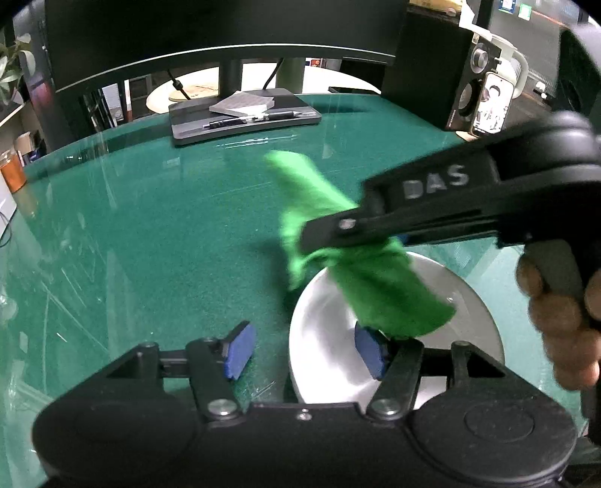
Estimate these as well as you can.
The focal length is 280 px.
Input: how far is it the speaker at (443, 75) to the spot at (132, 50)
Output: About 0.525 m.
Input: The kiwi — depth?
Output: Kiwi not found.
Input: Can the camera see the cloth right now?
Output: Yes.
Input: Point to the dark tray.
Output: (190, 117)
Input: Point to a phone, then give the depth in m.
Output: (492, 105), 0.424 m
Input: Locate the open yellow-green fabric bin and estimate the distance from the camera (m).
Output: Not found.
